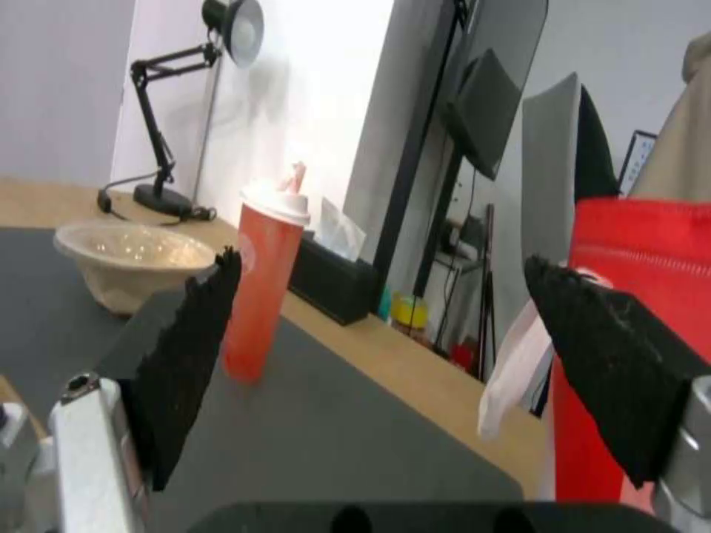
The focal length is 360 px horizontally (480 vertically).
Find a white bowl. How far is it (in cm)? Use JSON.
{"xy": [122, 282], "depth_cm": 46.0}
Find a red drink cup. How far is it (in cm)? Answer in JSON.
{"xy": [275, 217], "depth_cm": 41.3}
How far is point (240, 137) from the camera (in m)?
1.084
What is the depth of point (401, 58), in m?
0.927
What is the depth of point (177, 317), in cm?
8.9
